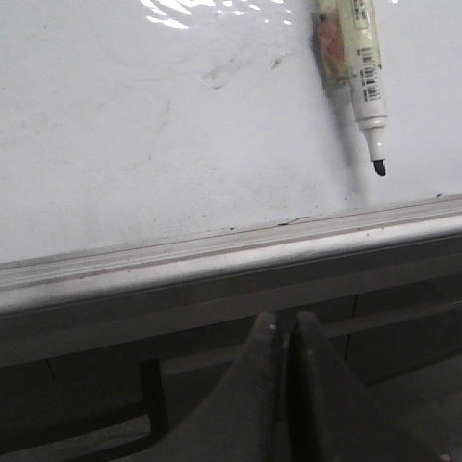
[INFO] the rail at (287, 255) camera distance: 204 mm
